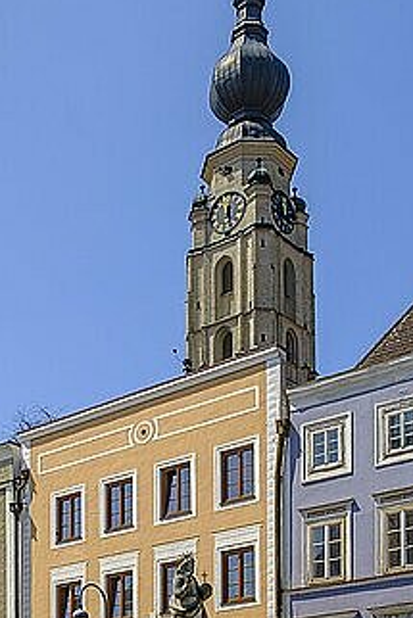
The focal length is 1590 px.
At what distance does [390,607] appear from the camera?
39.4m

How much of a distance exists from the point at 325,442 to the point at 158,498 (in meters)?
6.05

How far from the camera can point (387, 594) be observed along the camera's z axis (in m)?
39.7

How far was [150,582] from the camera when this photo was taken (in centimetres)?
4506

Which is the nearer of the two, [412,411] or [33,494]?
[412,411]

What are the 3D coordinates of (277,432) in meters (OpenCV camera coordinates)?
(1.94, 3.37, 43.18)

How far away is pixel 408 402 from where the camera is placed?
134 feet

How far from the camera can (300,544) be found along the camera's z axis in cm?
4196

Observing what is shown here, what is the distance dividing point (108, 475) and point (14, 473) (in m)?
4.05

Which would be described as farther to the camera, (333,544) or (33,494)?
(33,494)

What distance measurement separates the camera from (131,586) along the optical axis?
45.7 m

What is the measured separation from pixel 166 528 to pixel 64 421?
5724 millimetres

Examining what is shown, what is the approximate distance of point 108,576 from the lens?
46353 mm

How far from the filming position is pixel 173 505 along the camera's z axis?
1789 inches

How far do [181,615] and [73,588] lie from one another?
18.2 metres

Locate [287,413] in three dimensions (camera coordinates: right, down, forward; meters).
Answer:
(2.20, 2.85, 43.23)

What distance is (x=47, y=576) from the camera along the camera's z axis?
1885 inches

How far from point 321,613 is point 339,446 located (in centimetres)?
441

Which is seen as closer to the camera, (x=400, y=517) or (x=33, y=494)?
(x=400, y=517)

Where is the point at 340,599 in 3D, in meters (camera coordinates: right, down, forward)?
(3.46, 7.47, 40.57)

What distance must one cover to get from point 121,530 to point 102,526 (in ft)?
2.59
